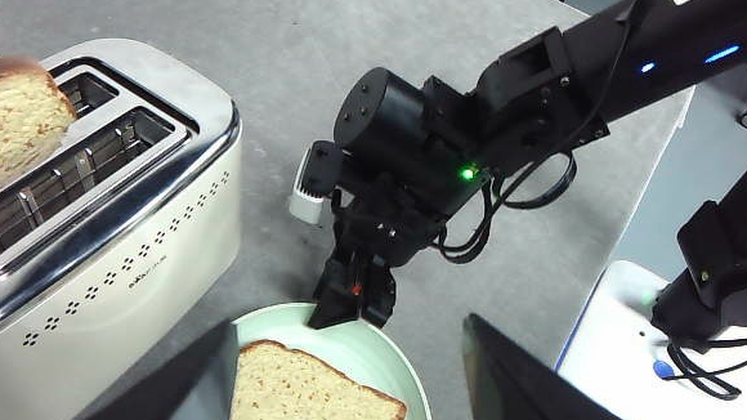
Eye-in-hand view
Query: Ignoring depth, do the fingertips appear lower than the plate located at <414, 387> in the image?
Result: no
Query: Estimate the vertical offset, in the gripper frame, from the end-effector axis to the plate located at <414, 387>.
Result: down: 23.3 cm
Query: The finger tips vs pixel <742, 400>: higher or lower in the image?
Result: higher
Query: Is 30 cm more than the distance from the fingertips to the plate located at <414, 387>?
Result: no
